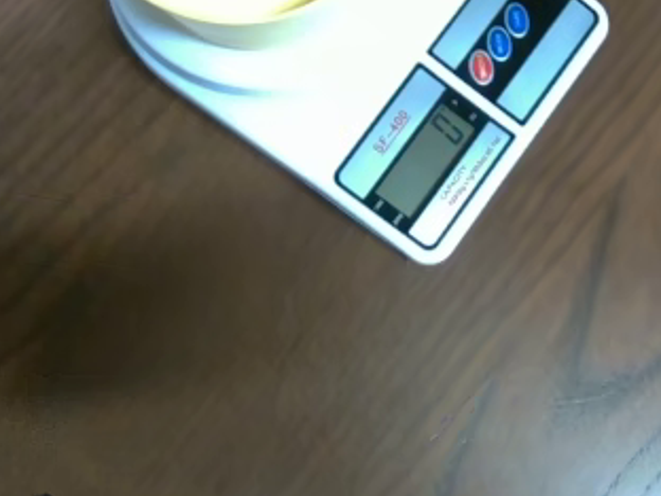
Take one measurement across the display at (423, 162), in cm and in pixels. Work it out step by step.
Real size ≈ 5.1 cm
Edge pixels: (392, 204), (458, 116)
Apparent size = √((458 - 392)² + (204 - 116)²) = 110 px
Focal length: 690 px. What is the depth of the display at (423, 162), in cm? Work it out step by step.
Depth = focal length · real size / apparent size = 690 · 5.1 / 110 = 32.0 cm
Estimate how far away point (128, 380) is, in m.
0.311
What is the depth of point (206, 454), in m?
0.308
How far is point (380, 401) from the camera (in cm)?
31.3
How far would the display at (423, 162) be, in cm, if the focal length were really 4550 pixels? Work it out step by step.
Depth = focal length · real size / apparent size = 4550 · 5.1 / 110 = 211.0 cm
